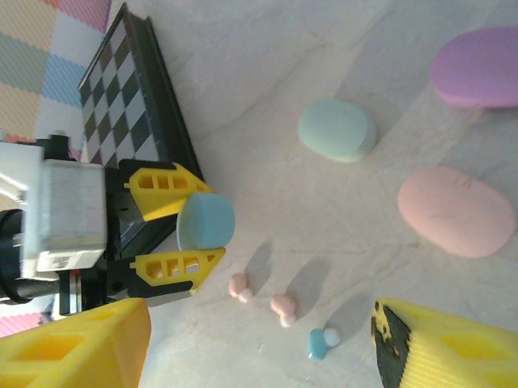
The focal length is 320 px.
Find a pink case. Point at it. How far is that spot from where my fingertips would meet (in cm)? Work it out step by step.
Where the fingertips would meet: at (260, 314), depth ~ 9.3 cm
Pink case: at (456, 212), depth ~ 17.5 cm
Forward = object depth - fingertip depth = 17.5 - 9.3 = 8.2 cm
Right of the fingertips ~ 11.0 cm
Down from the fingertips ~ -2.6 cm
Straight-line distance = sqrt(forward**2 + right**2 + down**2) = sqrt(8.2**2 + 11.0**2 + (-2.6)**2) = 14.0 cm
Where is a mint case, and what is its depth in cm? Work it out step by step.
Pixel: (336, 129)
Edge pixels: (302, 112), (373, 147)
Size in pixels = sqrt((373 - 302)**2 + (147 - 112)**2) = 79 px
Actual size ~ 6.0 cm
Distance from the camera = focal length * actual size / size in pixels = 320 * 6.0 / 79 = 24.3 cm
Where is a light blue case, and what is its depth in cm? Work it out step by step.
Pixel: (202, 218)
Edge pixels: (176, 221), (235, 221)
Size in pixels = 235 - 176 = 59 px
Actual size ~ 4.0 cm
Distance from the camera = focal length * actual size / size in pixels = 320 * 4.0 / 59 = 21.7 cm
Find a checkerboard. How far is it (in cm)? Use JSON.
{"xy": [129, 105], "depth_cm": 41.9}
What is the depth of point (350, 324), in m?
0.227
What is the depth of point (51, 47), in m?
0.622
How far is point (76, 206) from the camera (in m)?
0.131
